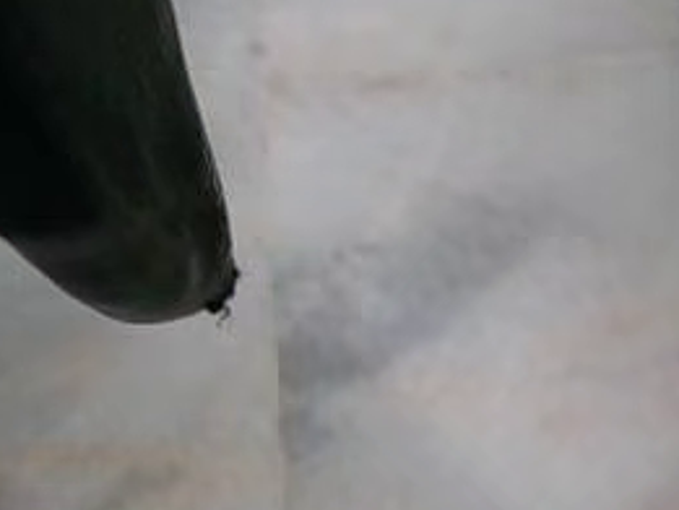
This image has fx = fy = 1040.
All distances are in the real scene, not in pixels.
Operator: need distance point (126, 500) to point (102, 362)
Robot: ~3.3 inches
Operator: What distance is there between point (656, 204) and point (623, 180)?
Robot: ~0.9 inches
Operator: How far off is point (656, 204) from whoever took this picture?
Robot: ~22.7 inches
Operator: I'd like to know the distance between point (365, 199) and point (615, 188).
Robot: ~5.7 inches
